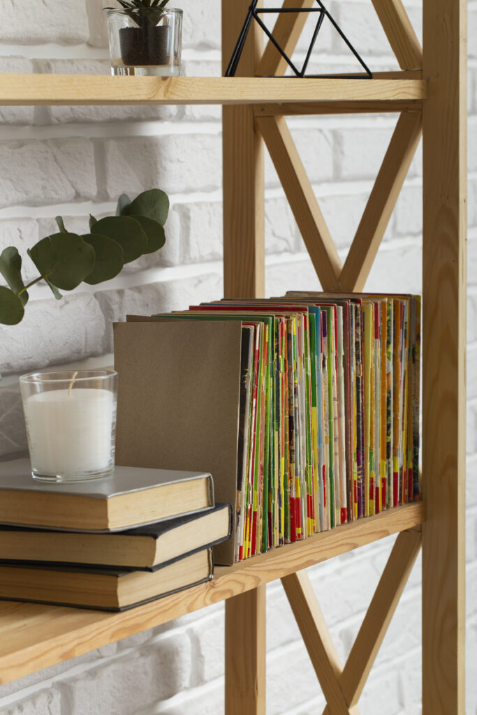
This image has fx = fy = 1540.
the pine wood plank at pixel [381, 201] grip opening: 3 centimeters
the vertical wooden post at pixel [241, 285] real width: 4 centimeters
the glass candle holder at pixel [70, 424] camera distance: 130 centimeters
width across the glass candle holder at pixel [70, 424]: 8 centimeters
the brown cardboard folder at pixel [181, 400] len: 23 centimeters
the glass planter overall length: 6 centimeters
